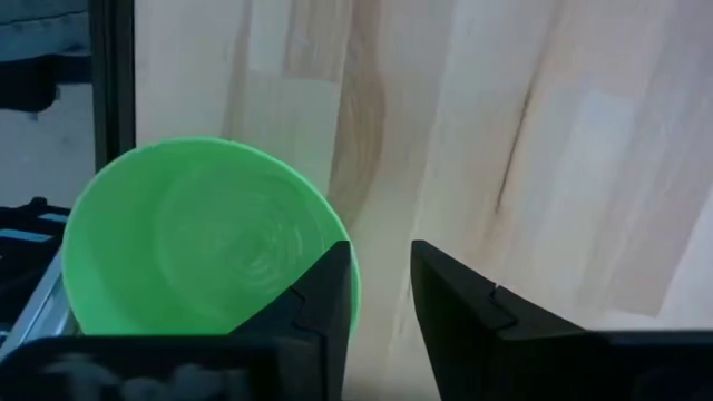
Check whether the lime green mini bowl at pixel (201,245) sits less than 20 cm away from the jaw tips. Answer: Yes.
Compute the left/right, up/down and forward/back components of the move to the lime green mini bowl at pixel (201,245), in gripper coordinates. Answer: Left by 8.8 cm, down by 3.0 cm and forward by 6.6 cm.
